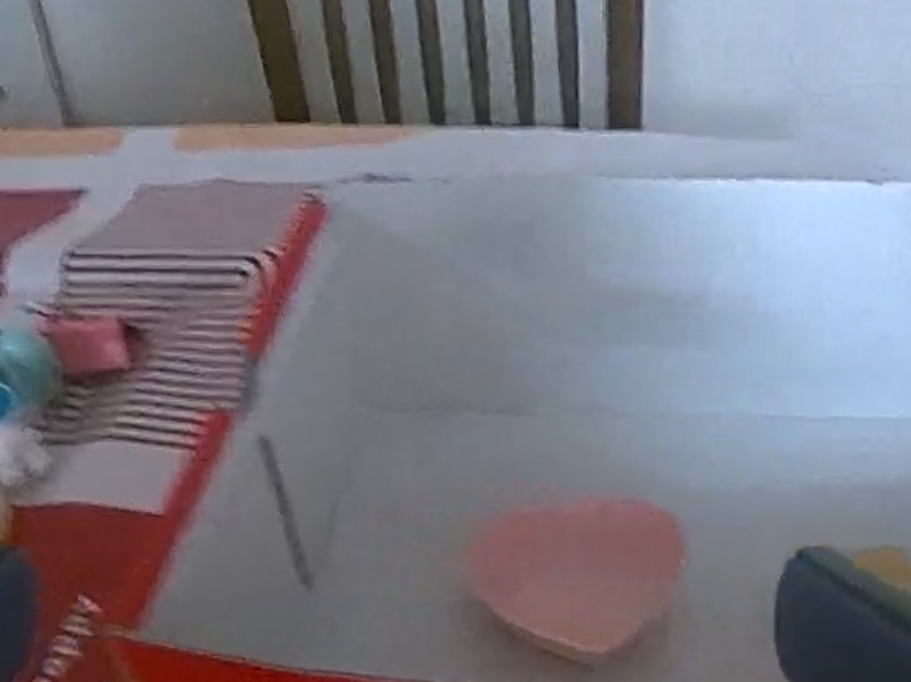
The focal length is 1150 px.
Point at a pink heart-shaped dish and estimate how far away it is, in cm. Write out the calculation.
Pixel: (575, 582)
Opposite edges: (468, 580), (677, 580)
Span in the image = 677 − 468 = 209 px
Real span ≈ 6.9 cm
Distance from the camera = focal length × real span ÷ span in the image = 1150 × 6.9 ÷ 209 = 38.0 cm
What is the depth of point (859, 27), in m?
1.209
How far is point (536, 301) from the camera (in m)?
0.432
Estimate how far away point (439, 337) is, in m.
0.448
